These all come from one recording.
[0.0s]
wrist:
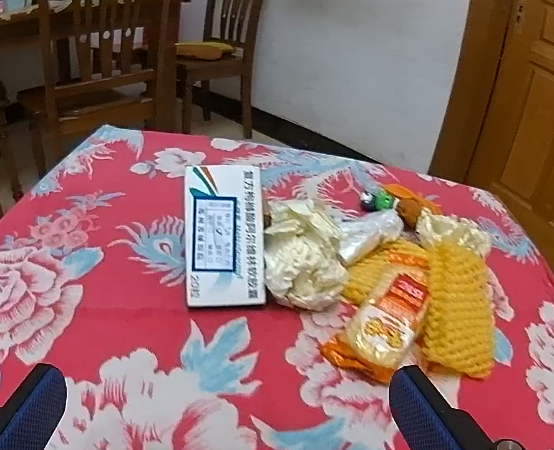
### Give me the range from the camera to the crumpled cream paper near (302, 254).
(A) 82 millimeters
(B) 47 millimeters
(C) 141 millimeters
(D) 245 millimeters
(D)

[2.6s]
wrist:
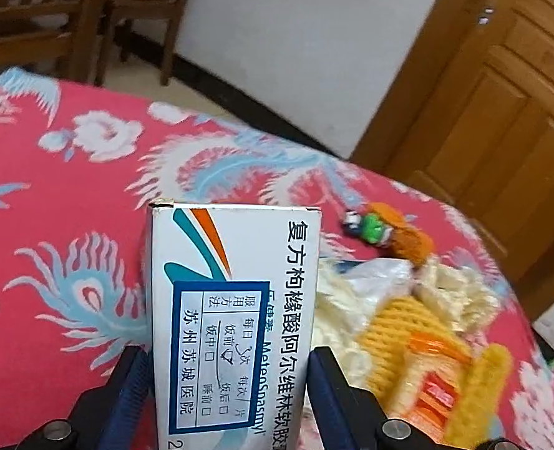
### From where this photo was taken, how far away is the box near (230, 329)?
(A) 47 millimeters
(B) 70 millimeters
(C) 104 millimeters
(C)

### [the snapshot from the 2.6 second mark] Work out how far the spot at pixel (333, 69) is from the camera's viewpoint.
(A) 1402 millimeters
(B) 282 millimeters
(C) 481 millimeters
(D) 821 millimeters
(A)

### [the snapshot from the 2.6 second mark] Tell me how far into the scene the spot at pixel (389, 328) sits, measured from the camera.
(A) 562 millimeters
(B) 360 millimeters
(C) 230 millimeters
(C)

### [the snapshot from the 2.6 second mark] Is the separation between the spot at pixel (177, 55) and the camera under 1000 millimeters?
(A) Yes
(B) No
(B)

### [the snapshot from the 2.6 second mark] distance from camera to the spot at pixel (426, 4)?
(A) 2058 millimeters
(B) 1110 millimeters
(B)

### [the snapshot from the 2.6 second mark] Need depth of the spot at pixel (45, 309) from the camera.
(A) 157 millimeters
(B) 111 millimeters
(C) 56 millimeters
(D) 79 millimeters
(A)

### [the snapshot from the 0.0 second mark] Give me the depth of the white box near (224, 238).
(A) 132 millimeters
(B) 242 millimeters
(B)

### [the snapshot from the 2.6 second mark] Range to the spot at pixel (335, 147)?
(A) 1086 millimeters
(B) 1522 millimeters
(B)

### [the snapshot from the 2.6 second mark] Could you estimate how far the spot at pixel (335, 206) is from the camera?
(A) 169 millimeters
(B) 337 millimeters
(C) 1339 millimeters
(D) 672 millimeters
(B)

